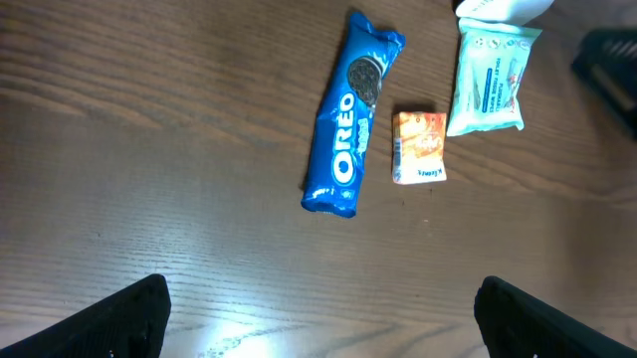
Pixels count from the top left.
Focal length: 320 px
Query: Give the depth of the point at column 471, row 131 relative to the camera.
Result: About 36.8 centimeters.
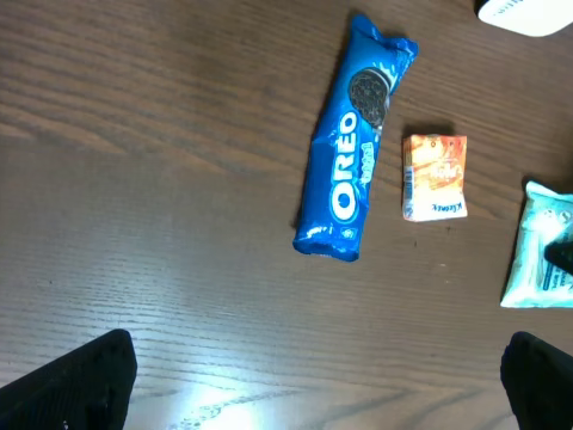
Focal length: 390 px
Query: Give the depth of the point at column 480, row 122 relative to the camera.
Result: About 36.2 centimeters.
